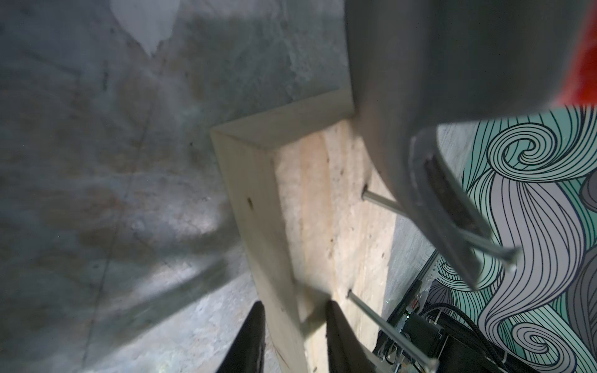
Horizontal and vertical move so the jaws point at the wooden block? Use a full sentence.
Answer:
The planar move that aligns the end effector with the wooden block is 0.1 cm right and 6.7 cm up.
